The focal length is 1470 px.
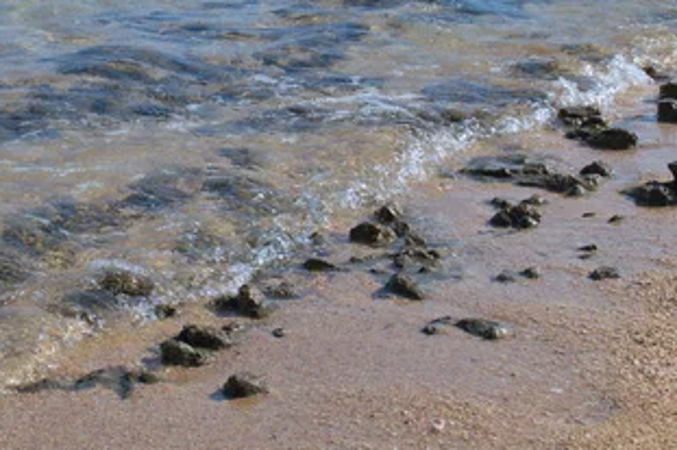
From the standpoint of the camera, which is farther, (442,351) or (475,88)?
(475,88)

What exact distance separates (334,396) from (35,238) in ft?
6.08

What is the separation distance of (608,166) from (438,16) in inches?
120

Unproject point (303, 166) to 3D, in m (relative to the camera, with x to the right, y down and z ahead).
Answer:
(-0.17, -0.29, 7.16)

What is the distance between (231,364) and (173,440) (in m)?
0.60

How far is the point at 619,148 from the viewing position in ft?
25.0

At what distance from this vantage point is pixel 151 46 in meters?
9.06

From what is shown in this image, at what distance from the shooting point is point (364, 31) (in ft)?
31.5

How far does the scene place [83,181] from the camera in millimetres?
6832

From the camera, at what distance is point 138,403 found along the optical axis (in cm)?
493

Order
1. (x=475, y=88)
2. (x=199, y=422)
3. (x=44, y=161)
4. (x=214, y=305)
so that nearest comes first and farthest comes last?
(x=199, y=422)
(x=214, y=305)
(x=44, y=161)
(x=475, y=88)

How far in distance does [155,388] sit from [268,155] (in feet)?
7.96

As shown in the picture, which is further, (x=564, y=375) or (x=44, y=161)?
(x=44, y=161)

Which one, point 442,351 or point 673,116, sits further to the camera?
point 673,116

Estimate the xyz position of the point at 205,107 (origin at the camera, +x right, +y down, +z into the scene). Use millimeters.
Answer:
(-722, -640, 7972)

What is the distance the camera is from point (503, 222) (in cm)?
651

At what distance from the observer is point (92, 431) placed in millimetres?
4738

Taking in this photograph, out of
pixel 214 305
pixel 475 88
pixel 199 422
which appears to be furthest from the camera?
pixel 475 88

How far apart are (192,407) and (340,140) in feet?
9.44

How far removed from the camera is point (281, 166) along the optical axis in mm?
7147

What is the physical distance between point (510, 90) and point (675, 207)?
197 cm

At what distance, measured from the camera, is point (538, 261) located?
6.13 m

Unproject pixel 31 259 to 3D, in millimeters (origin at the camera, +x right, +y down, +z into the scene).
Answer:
(-1264, 145, 6005)
